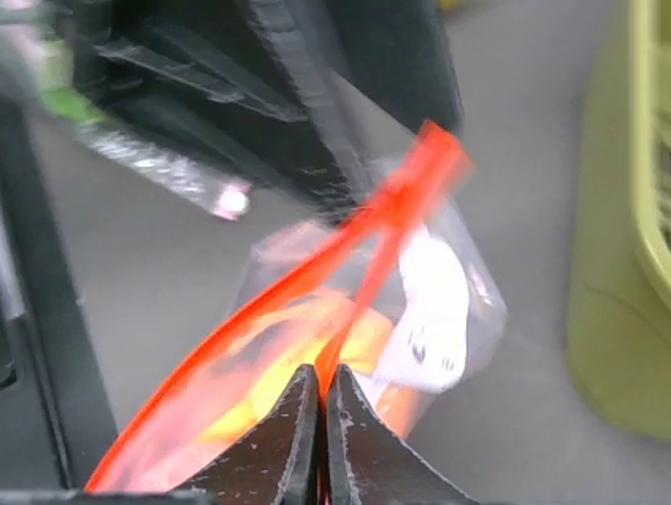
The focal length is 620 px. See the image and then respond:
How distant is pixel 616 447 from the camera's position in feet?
1.273

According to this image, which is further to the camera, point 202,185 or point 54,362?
point 202,185

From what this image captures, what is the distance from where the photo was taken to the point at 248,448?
92 millimetres

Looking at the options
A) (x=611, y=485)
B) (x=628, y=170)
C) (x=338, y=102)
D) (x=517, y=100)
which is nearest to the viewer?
(x=338, y=102)

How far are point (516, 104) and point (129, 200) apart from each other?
12.99 inches

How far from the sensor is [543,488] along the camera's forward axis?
37.4 cm

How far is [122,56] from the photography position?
0.476 ft

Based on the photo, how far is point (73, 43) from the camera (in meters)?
0.143

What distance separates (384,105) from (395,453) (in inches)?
5.51

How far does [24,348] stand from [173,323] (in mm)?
99

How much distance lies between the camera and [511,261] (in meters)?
0.458

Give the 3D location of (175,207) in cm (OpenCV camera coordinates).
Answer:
(-12.2, -3.4, 47.6)

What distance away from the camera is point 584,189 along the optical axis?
44.1 cm

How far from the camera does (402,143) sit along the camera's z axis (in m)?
0.514

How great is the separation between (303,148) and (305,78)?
0.019 m

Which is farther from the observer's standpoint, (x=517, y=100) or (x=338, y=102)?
(x=517, y=100)

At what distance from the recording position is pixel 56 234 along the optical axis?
0.465 m

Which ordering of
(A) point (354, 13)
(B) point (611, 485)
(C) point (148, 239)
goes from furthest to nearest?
(C) point (148, 239) > (B) point (611, 485) > (A) point (354, 13)

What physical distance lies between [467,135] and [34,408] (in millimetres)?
382

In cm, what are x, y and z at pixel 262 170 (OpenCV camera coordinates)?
(-1.9, -2.1, 16.1)

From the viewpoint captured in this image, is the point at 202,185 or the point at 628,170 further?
the point at 202,185

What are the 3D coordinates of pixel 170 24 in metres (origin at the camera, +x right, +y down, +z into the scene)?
(-0.038, -0.053, 0.147)
